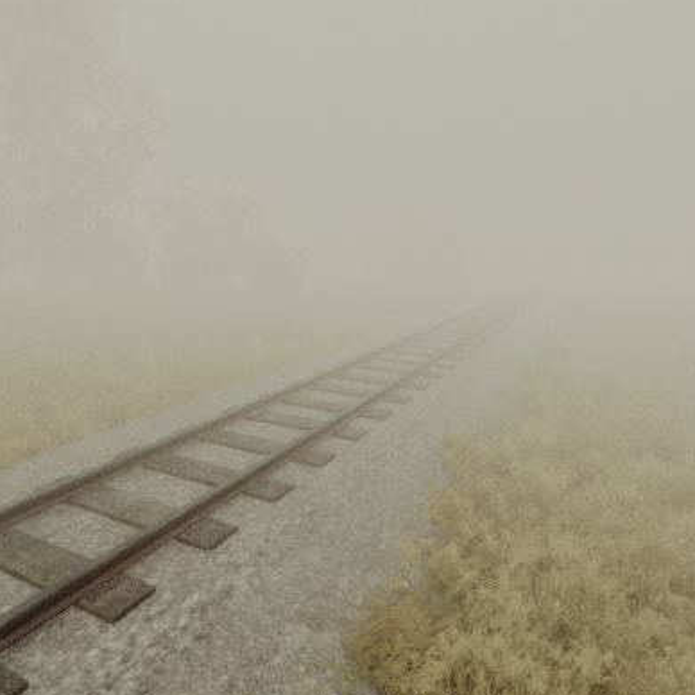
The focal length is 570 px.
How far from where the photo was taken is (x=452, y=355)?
1587 centimetres

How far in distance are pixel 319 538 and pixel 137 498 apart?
2080 millimetres

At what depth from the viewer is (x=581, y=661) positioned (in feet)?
15.7

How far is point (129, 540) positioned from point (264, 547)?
4.32ft

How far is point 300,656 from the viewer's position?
4482mm

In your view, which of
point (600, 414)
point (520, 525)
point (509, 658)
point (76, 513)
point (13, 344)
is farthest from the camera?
point (13, 344)

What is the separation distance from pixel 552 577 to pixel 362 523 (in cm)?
196

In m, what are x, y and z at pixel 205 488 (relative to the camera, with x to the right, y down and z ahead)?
(-1.73, 1.68, 6.83)

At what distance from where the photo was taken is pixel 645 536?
23.0ft

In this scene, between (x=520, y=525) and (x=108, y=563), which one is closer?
(x=108, y=563)

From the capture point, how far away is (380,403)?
36.0 feet

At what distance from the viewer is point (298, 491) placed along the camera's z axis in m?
6.92

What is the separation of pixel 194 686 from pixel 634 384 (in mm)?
12400

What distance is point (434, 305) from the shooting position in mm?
29341

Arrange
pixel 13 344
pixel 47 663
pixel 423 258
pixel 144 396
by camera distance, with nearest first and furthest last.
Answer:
1. pixel 47 663
2. pixel 144 396
3. pixel 13 344
4. pixel 423 258

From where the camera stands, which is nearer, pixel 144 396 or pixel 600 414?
pixel 144 396

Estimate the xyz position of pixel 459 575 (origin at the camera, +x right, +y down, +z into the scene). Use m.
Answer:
(1.09, 2.29, 6.07)

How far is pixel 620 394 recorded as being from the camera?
42.8ft

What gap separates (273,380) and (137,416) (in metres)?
3.45

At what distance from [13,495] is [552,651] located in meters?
5.67

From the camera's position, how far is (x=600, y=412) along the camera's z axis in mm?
12581

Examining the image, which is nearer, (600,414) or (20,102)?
(600,414)
